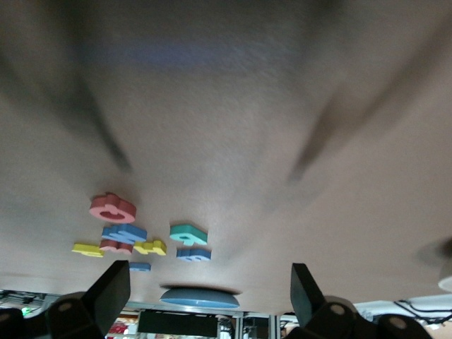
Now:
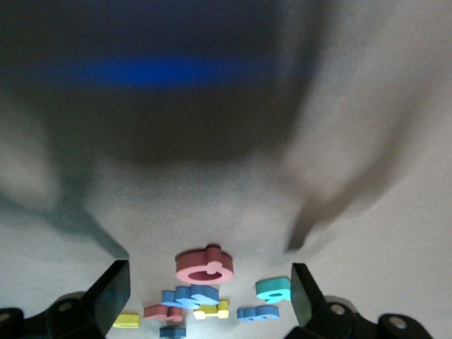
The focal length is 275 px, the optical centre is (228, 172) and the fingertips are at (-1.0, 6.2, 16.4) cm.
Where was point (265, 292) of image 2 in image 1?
[175, 234]
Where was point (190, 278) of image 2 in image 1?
[101, 215]
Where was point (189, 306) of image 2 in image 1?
[125, 241]
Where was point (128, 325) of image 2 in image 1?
[93, 253]
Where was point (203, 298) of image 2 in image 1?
[129, 235]
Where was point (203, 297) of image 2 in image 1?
[129, 234]
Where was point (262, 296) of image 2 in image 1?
[174, 237]
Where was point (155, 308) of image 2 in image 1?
[107, 241]
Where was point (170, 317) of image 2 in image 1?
[120, 250]
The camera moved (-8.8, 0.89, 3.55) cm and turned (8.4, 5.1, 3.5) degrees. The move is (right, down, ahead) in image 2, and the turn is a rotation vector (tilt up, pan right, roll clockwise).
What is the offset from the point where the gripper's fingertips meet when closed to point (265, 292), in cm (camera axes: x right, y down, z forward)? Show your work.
Match in image 1: (175, 234)
Lens distortion: small
Corrected for the turn = (175, 234) rotated by (-8.4, -5.1, -3.5) degrees = (151, 284)
Parallax in x = 151 - 265 = -114 px
Pixels from centre = 151 - 228 = -77 px
Depth = (focal length * move right - pixels from centre * move ahead) / parallax = (275 * (-8.8) - (-77) * 3.55) / (-114) = (-2420 - (-273.35)) / (-114) = -2146.65 / (-114) = 18.8 cm
Right of the camera = (x - centre x) * depth / focal length = (265 - 228) * 18.8 / 275 = 2.5 cm
Down from the camera = (y - centre y) * depth / focal length = (292 - 172) * 18.8 / 275 = 8.2 cm
Offset = (right, down, depth) - fingertips = (2.5, 8.2, 18.8) - (-1.0, 6.2, 16.4) = (3.5, 2.0, 2.4) cm
Between the fingers? no
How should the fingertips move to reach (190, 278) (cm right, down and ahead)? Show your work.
Match in image 1: (101, 215)
Lens distortion: small
Corrected for the turn = (101, 215) rotated by (-8.4, -5.1, -3.5) degrees = (69, 270)
Parallax in x = 69 - 190 = -121 px
Pixels from centre = 69 - 228 = -159 px
Depth = (focal length * move right - pixels from centre * move ahead) / parallax = (275 * (-8.8) - (-159) * 3.55) / (-121) = (-2420 - (-564.45)) / (-121) = -1855.55 / (-121) = 15.3 cm
Right of the camera = (x - centre x) * depth / focal length = (190 - 228) * 15.3 / 275 = -2.1 cm
Down from the camera = (y - centre y) * depth / focal length = (278 - 172) * 15.3 / 275 = 5.9 cm
Offset = (right, down, depth) - fingertips = (-2.1, 5.9, 15.3) - (-1.0, 6.2, 16.4) = (-1.1, -0.3, -1.1) cm
Between the fingers? yes
